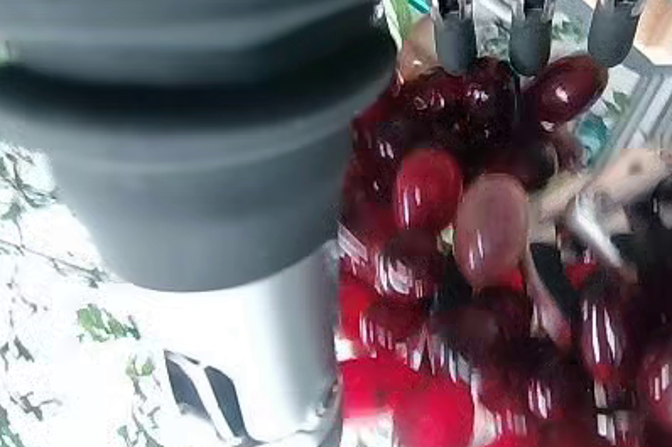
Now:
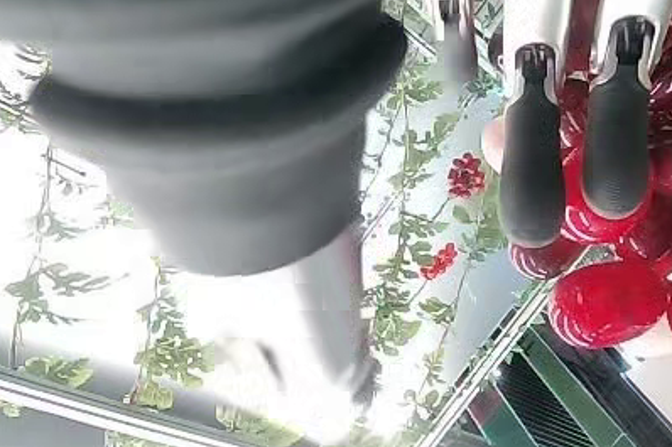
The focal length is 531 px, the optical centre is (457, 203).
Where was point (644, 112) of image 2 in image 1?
moved
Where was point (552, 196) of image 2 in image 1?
moved
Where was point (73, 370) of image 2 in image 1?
out of view
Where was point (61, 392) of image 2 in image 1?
out of view
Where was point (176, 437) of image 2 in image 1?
out of view
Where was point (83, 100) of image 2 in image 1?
on the gripper
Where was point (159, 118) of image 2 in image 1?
on the gripper
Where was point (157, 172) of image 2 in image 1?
on the gripper
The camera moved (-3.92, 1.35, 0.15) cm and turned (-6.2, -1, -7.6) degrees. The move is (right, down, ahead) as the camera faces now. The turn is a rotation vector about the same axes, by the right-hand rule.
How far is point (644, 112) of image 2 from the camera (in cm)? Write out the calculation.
Same point in image 1: it moved, so can't triangulate
Depth by eye ≈ 11.6 cm
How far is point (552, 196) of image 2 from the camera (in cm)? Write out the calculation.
Same point in image 1: it moved, so can't triangulate
Depth by eye ≈ 11.6 cm
